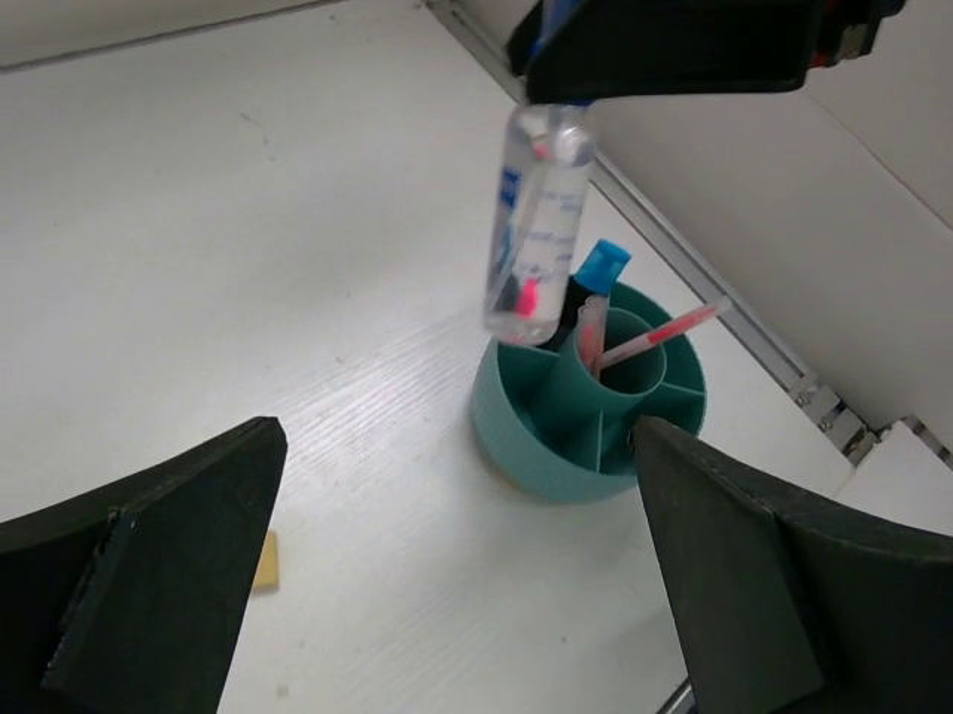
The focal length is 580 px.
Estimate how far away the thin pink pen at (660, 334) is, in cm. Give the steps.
True span ≈ 9.0 cm
Edges: (600, 363), (730, 301)
Span in pixels = √((730 − 600)² + (363 − 301)²) = 144 px
Depth = focal length × true span / span in pixels = 580 × 9.0 / 144 = 36.2 cm
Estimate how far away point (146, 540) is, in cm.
9.0
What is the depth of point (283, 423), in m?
0.409
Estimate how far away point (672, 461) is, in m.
0.123
